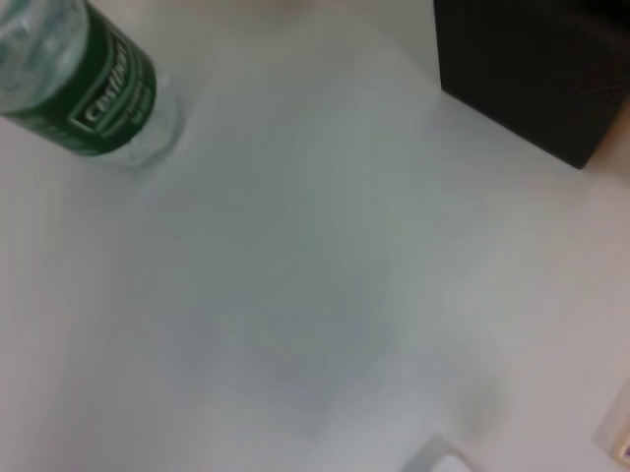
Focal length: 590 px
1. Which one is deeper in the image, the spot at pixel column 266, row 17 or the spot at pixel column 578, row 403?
The spot at pixel column 266, row 17
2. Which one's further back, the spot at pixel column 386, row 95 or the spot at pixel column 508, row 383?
The spot at pixel column 386, row 95
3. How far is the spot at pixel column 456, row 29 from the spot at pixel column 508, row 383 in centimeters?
Approximately 14.0 centimeters
